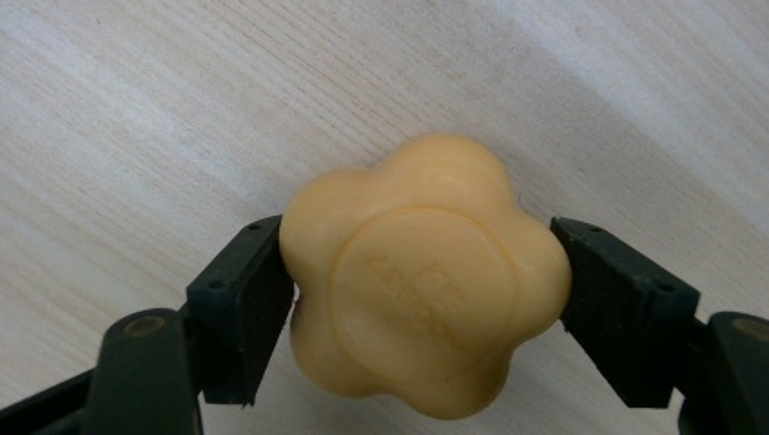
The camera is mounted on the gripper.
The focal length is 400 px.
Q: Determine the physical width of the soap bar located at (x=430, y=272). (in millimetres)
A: 57 millimetres.
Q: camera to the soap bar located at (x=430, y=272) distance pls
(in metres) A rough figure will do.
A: 0.07 metres.
